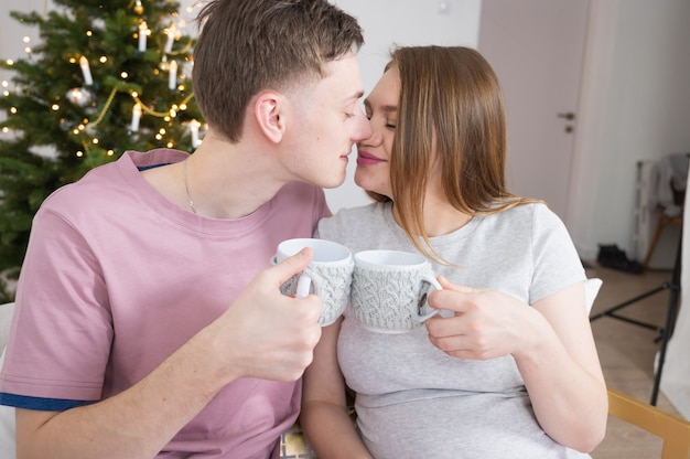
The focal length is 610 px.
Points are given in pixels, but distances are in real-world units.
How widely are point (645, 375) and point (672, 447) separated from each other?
195cm

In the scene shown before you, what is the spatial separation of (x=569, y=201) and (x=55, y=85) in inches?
161

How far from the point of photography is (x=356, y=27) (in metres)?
1.11

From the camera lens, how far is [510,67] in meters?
4.93

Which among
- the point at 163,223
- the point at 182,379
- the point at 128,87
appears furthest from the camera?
the point at 128,87

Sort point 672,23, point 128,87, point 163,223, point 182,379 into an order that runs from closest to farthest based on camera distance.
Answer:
1. point 182,379
2. point 163,223
3. point 128,87
4. point 672,23

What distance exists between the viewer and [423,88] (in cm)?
115

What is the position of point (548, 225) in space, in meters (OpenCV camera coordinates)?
(0.39, -0.01, 1.17)

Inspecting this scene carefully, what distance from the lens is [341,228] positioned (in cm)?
127

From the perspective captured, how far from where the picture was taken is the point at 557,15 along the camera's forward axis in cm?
484

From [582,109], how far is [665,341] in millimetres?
2724

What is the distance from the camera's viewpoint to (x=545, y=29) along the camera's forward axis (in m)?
4.88

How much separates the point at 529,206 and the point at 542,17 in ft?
13.7

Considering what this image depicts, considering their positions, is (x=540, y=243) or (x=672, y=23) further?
(x=672, y=23)

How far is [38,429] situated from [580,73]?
4.90 meters

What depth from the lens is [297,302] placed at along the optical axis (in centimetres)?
77

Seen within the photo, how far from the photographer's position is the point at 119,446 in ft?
2.77

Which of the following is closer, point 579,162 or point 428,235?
point 428,235

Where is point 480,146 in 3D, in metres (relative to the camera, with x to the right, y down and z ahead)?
(0.26, -0.16, 1.20)

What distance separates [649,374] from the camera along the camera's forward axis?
2.91 metres

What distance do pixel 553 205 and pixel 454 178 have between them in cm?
429

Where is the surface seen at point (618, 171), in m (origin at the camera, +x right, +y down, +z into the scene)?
(2.16, -0.46, 4.84)
